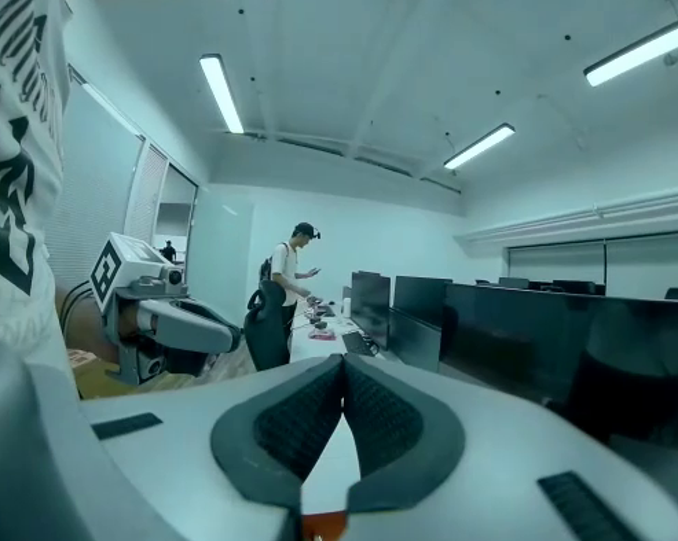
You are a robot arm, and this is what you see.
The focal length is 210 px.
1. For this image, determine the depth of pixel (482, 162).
314.2 centimeters.
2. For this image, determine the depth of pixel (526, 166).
253.9 centimeters.
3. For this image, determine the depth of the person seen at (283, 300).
120.0 centimeters.
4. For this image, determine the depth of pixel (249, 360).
242.6 centimeters.
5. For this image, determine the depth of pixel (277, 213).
331.4 centimeters.
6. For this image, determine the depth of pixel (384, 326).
103.1 centimeters.
